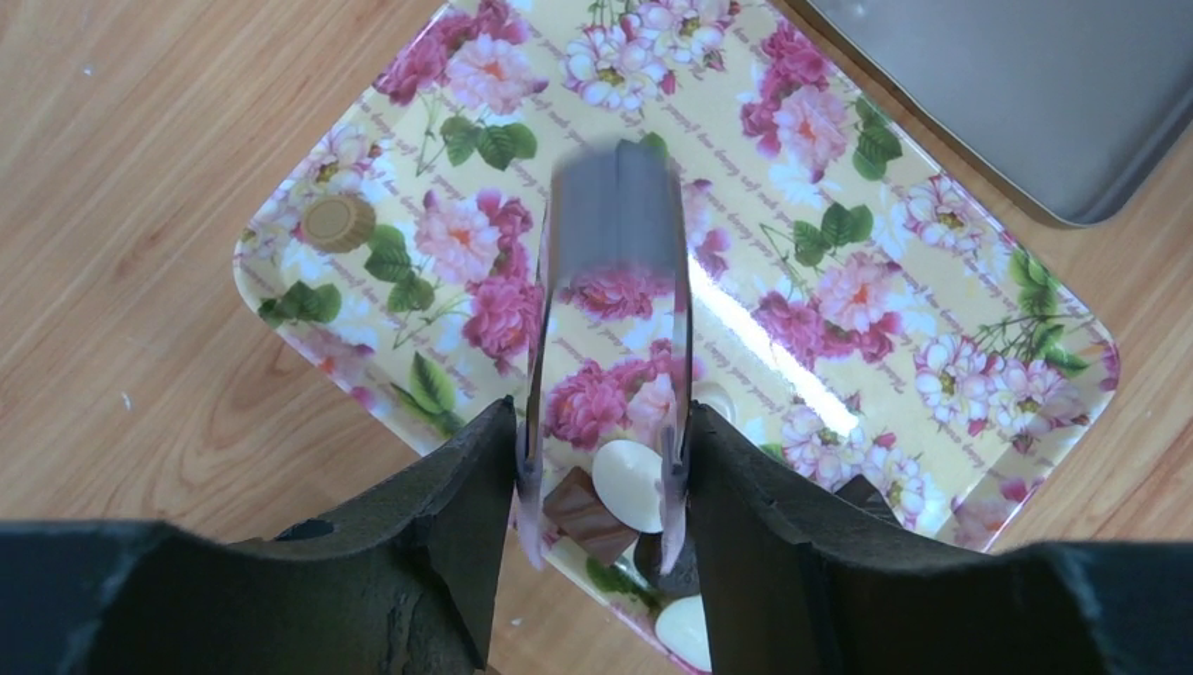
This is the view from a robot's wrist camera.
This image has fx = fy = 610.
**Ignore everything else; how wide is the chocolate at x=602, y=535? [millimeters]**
18 mm

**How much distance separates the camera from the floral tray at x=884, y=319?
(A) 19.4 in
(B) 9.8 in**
B

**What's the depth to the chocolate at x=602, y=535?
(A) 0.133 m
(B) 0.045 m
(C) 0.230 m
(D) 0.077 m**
C

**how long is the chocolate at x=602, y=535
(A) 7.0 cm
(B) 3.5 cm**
B

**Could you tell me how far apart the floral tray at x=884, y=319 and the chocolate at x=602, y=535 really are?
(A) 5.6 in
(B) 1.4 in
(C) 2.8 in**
A

